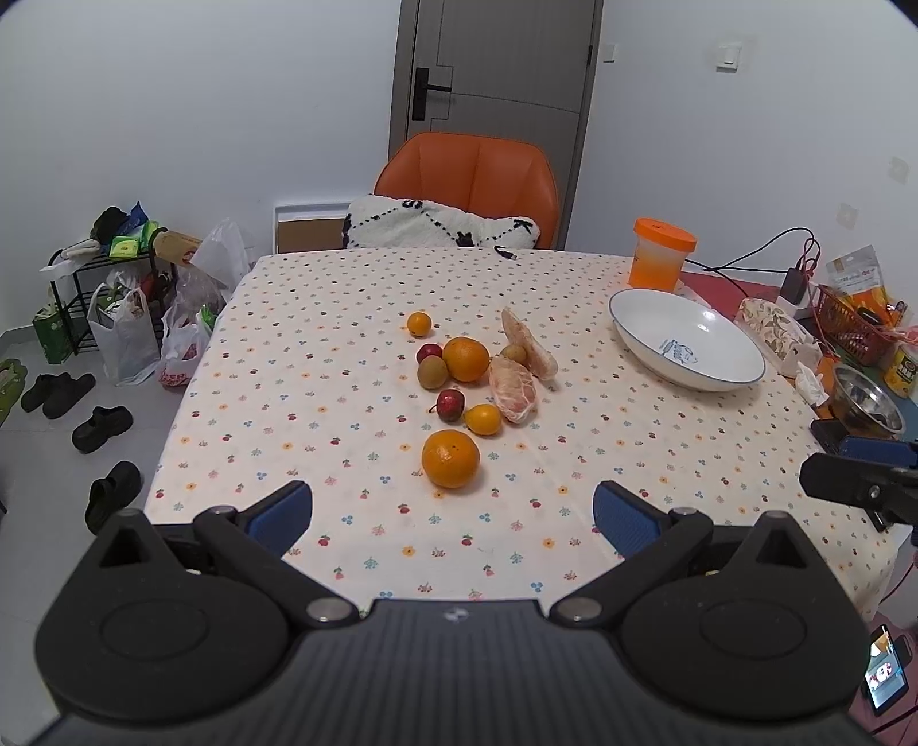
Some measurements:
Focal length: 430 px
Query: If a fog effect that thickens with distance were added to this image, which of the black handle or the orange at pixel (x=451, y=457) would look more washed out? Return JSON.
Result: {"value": "the black handle"}
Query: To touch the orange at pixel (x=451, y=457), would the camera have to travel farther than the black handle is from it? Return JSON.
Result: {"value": "no"}
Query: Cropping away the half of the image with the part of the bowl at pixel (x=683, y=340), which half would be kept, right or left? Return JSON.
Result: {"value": "left"}
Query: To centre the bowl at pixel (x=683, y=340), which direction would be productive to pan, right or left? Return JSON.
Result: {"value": "right"}
